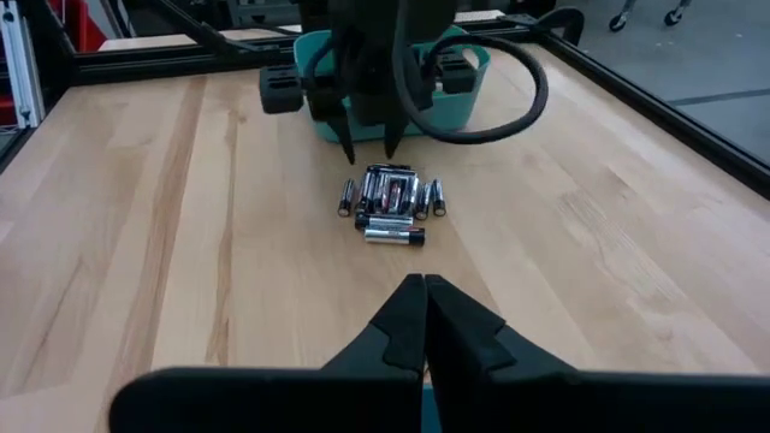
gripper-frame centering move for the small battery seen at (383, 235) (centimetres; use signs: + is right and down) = [-1.5, 6.9]
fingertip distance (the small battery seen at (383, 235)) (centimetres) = 21.1
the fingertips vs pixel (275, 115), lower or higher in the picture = lower
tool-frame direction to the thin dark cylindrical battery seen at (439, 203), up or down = down
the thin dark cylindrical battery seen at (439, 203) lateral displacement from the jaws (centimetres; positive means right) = 3.5
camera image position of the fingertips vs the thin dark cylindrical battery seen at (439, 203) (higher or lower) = lower
